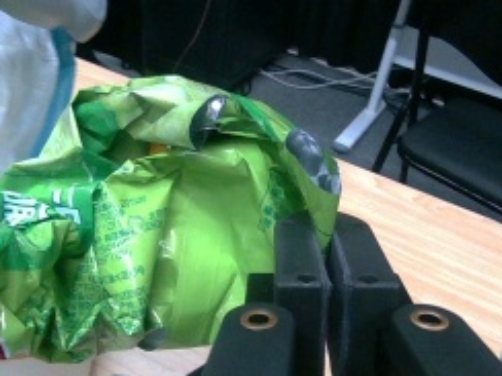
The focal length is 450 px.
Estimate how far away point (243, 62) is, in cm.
193.9
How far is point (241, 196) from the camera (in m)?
0.108
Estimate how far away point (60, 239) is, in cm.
9.6
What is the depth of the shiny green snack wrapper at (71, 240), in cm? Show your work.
True size ~ 5.7 cm
Opposite edges: (3, 175), (181, 345)
Size in the image = sqrt((181 - 3)**2 + (345 - 175)**2) = 246 px
Depth = focal length * true size / size in the image = 450 * 5.7 / 246 = 10.4 cm
